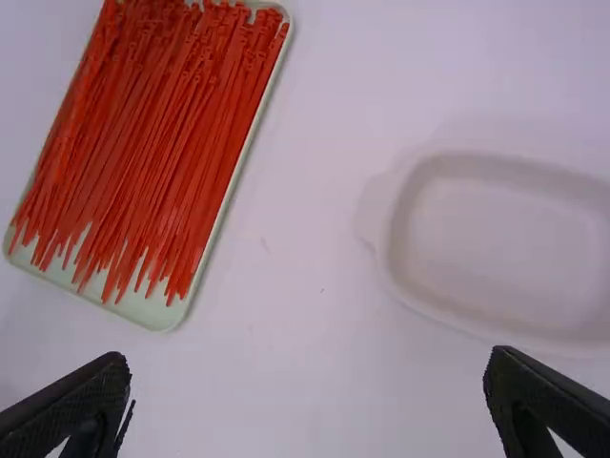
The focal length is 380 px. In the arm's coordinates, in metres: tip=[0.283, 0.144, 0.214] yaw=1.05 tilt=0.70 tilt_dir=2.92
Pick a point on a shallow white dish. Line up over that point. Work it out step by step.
Shallow white dish: at (490, 242)
Where the gripper would land: (377, 330)
Error right in the picture ≈ 0.099 m
Error up in the picture ≈ 0.074 m
Picture right, in the arm's axes = (cos(yaw), sin(yaw)) = (cos(1.05), sin(1.05)) = (0.498, 0.867)
Picture up, in the arm's axes = (-sin(yaw), cos(yaw)) = (-0.867, 0.498)
Move = error right × picture right + error up × picture up = 0.099 × (0.498, 0.867) + 0.074 × (-0.867, 0.498) = (-0.015, 0.123) m
Target = tip + move = (0.283, 0.144) + (-0.015, 0.123) = (0.268, 0.267) m
Length of the move = √((-0.015)² + 0.123²) = 0.124 m
Lined up before the move (within 0.02 m)? 0.124 ≥ 0.02, so no
